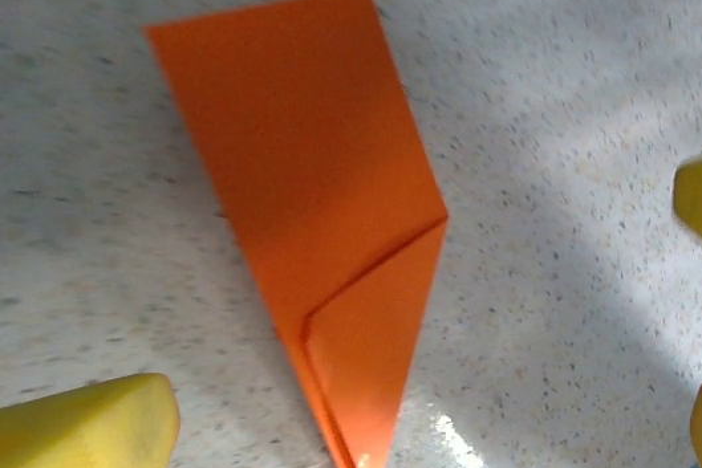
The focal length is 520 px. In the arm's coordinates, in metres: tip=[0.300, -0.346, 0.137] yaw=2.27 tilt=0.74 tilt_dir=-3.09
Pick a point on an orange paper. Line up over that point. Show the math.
Orange paper: pixel (287, 90)
Where the gripper would land: (295, 338)
Gap right in the picture ~ -0.007 m
Gap up in the picture ~ 0.087 m
Picture right, in the arm's axes = (cos(yaw), sin(yaw)) = (cos(2.27), sin(2.27)) = (-0.644, 0.765)
Picture up, in the arm's axes = (-sin(yaw), cos(yaw)) = (-0.765, -0.644)
Move = gap right * picture right + gap up * picture up = -0.007 * (-0.644, 0.765) + 0.087 * (-0.765, -0.644) = (-0.062, -0.061) m
Goal = tip + move = (0.300, -0.346) + (-0.062, -0.061) = (0.238, -0.407) m
Distance to move = sqrt((-0.062)**2 + (-0.061)**2) = 0.087 m
Already lined up (within 0.02 m)? 0.087 >= 0.02, so no
